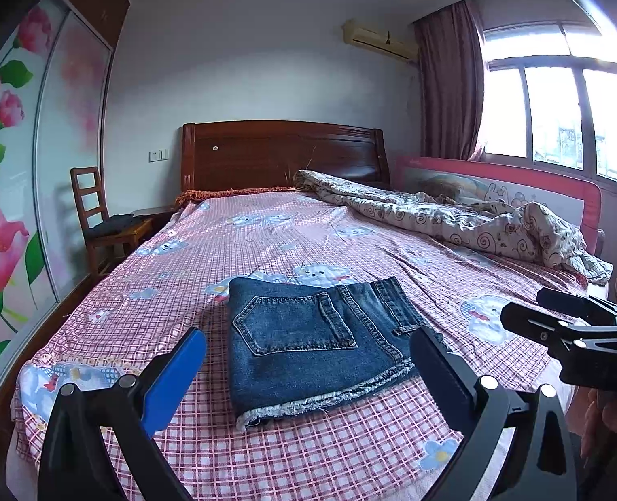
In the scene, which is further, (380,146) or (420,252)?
(380,146)

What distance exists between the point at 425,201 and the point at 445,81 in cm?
158.6

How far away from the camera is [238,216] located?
42.84 inches

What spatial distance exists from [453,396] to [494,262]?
0.728m

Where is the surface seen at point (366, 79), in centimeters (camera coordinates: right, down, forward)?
(58.2, -171.4, 201.6)

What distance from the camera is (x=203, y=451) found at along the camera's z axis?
0.496 feet

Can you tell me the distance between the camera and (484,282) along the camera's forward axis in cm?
48.0

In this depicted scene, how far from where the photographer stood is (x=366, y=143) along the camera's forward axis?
214.9cm

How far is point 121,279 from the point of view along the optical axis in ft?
1.515

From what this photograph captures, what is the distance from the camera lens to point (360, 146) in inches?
84.05

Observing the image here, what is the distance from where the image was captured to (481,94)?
142.6 cm

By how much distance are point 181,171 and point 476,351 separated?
77.51 inches

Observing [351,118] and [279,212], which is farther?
[351,118]

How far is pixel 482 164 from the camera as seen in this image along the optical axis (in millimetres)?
1263

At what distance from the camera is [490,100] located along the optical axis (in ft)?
4.648

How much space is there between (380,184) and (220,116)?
1.530m

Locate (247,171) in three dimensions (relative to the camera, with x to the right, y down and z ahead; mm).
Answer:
(-479, -625, 1851)

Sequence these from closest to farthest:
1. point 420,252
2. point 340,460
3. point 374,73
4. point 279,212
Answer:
1. point 340,460
2. point 420,252
3. point 279,212
4. point 374,73

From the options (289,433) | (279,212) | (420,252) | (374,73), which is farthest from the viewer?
(374,73)

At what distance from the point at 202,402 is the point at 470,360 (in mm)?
332

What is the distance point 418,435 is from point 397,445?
2.5 centimetres

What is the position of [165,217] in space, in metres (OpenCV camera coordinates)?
(-0.922, -0.220, 1.414)

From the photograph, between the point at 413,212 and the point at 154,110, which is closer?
the point at 413,212
